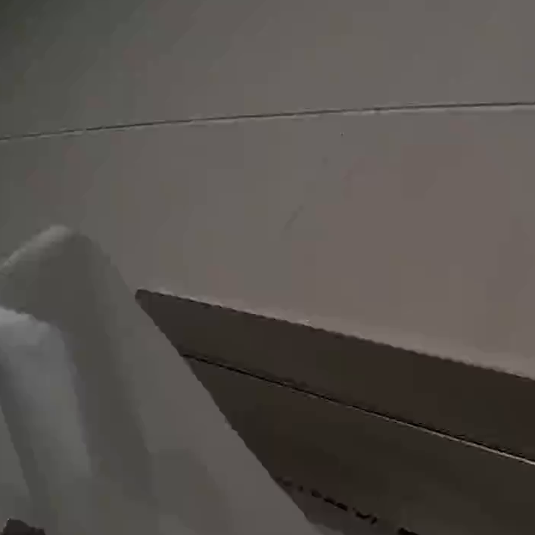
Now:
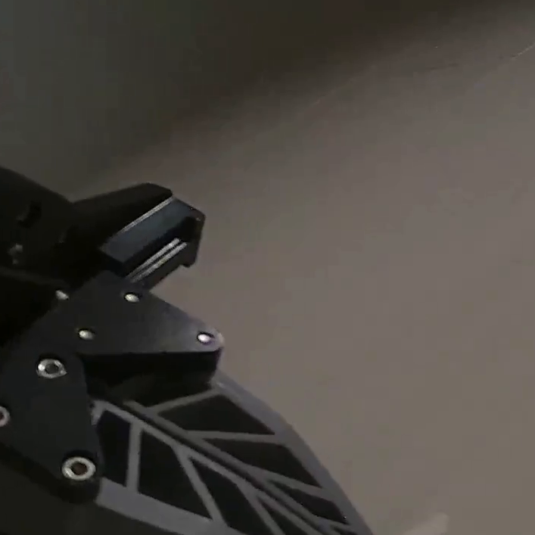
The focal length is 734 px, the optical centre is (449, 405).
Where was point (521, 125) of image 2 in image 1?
out of view
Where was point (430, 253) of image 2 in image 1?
out of view
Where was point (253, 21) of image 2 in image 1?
out of view
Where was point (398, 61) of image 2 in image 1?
out of view
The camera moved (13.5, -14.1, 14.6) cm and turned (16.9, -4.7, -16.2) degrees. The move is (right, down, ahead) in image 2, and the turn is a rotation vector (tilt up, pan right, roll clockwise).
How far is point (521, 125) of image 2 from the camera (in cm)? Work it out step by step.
Match in image 1: out of view, so can't triangulate
Depth ≈ 52.9 cm
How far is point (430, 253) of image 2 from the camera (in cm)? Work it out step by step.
Match in image 1: out of view, so can't triangulate
Depth ≈ 41.7 cm
